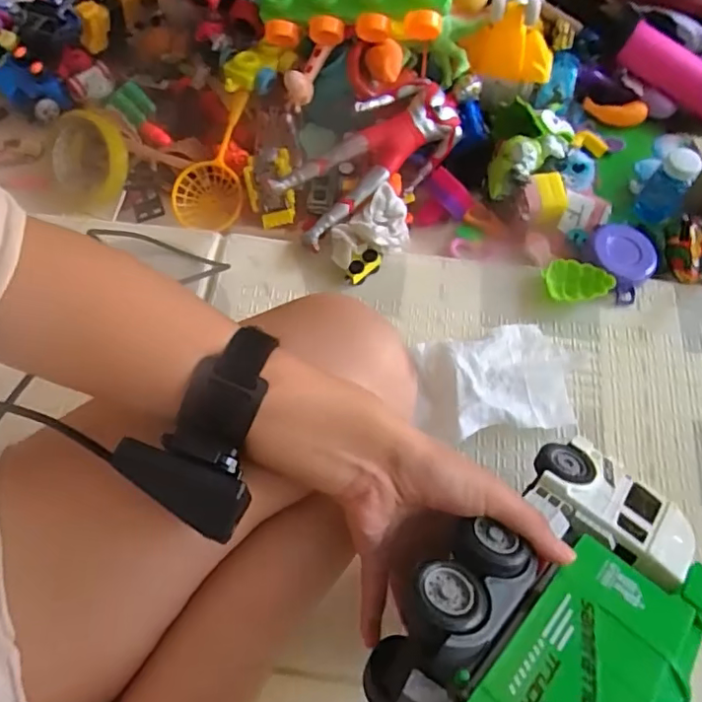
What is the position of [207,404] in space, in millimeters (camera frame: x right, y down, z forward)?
(-71, 26, 277)

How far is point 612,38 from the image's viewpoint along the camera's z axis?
25.66 inches

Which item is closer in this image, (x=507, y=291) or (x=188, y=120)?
(x=507, y=291)

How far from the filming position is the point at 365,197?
0.562 metres

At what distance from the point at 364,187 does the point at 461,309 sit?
160 mm

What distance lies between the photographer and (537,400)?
19.03 inches

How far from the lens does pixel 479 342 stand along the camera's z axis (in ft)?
1.639

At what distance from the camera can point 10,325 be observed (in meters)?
0.268

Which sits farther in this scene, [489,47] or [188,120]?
[188,120]

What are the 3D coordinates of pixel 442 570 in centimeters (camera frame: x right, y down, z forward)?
(4.7, 11.1, 28.5)

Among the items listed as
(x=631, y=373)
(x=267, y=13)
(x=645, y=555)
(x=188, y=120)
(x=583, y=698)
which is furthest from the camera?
(x=188, y=120)

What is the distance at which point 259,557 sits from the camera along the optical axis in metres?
0.340

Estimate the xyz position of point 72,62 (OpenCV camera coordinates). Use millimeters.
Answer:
(-325, -337, 644)

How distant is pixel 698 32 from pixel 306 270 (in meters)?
0.569

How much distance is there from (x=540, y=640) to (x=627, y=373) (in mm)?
313

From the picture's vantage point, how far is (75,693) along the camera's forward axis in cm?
33.6

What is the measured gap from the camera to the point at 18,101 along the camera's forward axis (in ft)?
2.140

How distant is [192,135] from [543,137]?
38.1 cm

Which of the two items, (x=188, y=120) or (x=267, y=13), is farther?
(x=188, y=120)

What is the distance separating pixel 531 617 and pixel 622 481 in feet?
0.479

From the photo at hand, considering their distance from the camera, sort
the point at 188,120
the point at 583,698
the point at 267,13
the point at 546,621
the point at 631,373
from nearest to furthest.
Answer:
1. the point at 583,698
2. the point at 546,621
3. the point at 631,373
4. the point at 267,13
5. the point at 188,120

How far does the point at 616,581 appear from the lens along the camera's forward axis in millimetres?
314

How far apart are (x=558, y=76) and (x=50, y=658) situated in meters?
0.684
